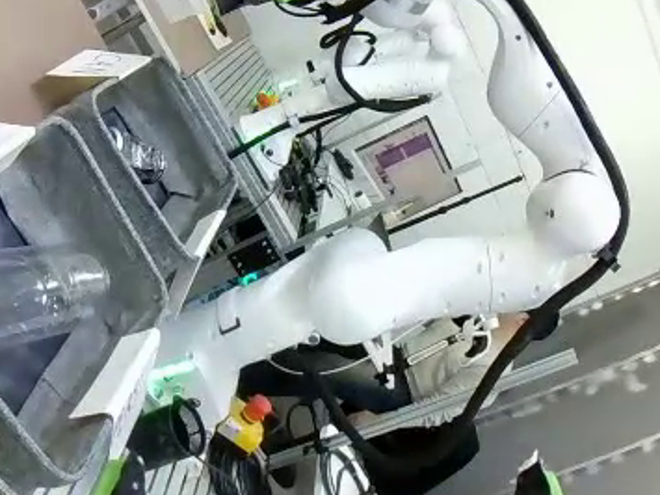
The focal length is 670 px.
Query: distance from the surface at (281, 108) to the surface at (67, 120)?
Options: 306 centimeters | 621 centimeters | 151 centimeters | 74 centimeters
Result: 151 centimeters
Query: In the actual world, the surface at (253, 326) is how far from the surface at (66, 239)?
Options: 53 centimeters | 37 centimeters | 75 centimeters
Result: 37 centimeters
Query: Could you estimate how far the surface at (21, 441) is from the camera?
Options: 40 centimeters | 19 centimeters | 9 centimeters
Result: 40 centimeters
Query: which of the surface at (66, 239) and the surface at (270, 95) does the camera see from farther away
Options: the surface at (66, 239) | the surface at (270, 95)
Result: the surface at (270, 95)
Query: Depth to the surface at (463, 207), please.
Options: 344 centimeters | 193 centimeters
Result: 344 centimeters
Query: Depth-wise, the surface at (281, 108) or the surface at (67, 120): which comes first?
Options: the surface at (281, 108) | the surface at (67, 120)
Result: the surface at (67, 120)
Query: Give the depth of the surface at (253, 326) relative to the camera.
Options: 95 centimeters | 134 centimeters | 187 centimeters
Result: 95 centimeters
